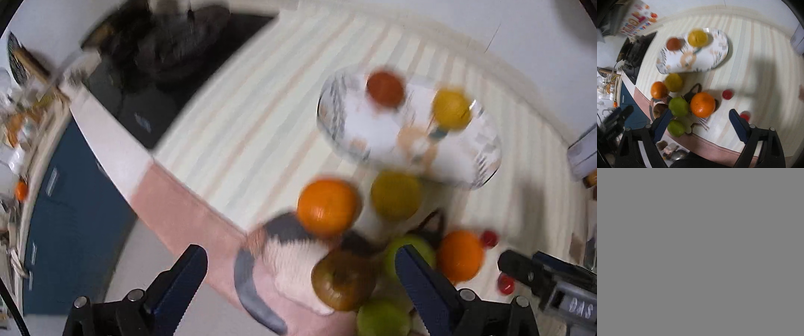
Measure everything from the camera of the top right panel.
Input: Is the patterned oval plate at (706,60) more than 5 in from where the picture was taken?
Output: yep
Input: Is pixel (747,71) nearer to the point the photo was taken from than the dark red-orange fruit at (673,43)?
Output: yep
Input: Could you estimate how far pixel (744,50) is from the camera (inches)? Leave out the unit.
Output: 7.8
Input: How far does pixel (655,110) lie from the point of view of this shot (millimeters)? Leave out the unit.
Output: 220
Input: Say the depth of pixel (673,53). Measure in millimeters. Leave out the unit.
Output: 286
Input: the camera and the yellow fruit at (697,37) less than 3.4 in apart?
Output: nope
